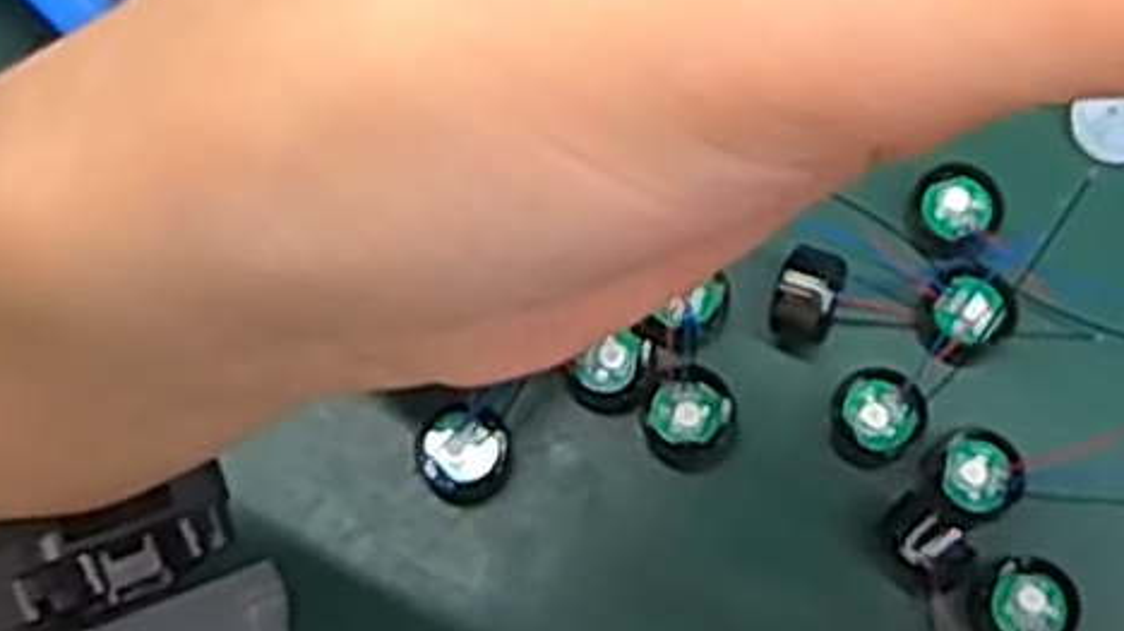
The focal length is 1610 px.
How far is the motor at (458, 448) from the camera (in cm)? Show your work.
Opposite edges: (464, 401), (464, 508)
True size ≈ 2.4 cm
Apparent size = 508 - 401 = 107 px
Distance from the camera = focal length * true size / apparent size = 1610 * 2.4 / 107 = 36.1 cm
